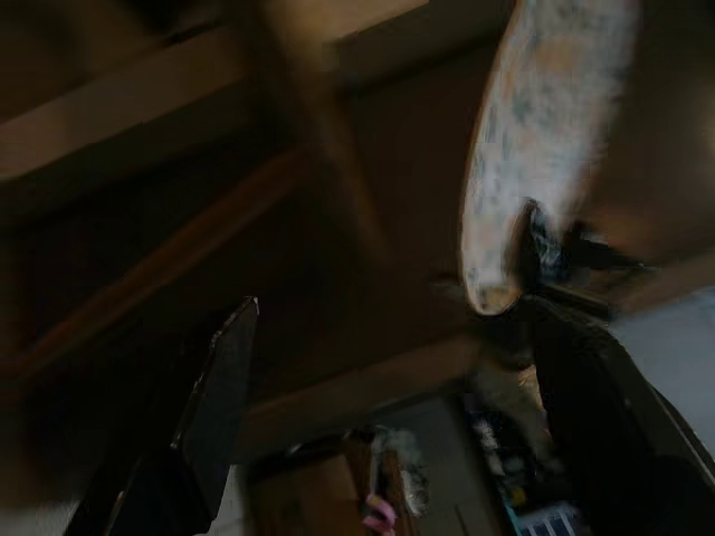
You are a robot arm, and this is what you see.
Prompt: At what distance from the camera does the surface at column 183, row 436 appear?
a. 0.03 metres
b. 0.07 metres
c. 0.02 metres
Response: b. 0.07 metres

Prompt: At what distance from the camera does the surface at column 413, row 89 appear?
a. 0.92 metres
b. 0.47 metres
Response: a. 0.92 metres

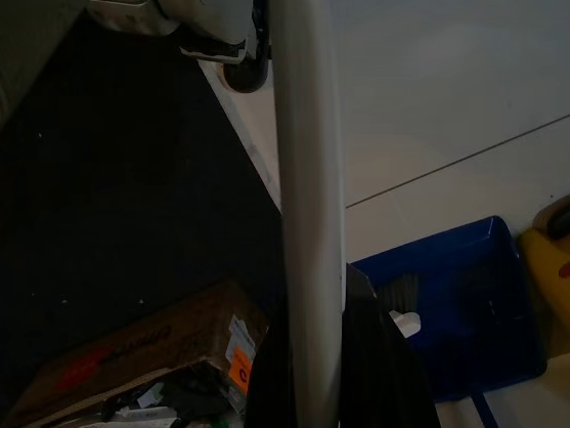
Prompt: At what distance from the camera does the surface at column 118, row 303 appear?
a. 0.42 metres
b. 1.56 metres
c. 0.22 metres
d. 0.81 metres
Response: d. 0.81 metres

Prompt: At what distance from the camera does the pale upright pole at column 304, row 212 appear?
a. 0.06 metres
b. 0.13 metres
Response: a. 0.06 metres

